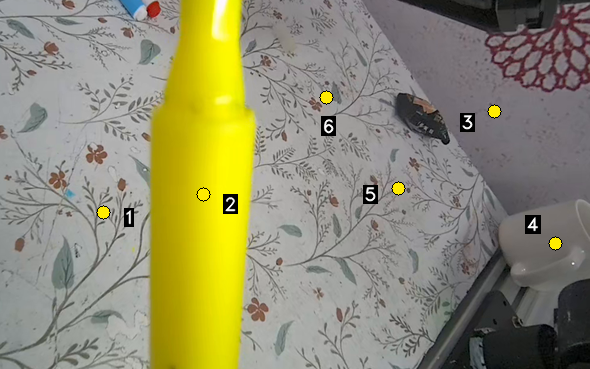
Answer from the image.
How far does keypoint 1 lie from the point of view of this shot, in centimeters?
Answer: Approx. 26 centimetres
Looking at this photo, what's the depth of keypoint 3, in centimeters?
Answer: Approx. 69 centimetres
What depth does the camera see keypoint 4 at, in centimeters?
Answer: Approx. 56 centimetres
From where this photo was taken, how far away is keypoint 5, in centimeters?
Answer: Approx. 52 centimetres
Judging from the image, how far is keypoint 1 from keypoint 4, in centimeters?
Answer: Approx. 52 centimetres
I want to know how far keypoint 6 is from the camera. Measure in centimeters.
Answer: Approx. 51 centimetres
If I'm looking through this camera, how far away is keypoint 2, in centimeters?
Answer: Approx. 5 centimetres
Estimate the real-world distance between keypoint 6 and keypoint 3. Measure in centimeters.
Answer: Approx. 31 centimetres
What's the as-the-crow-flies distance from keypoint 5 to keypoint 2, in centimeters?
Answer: Approx. 49 centimetres
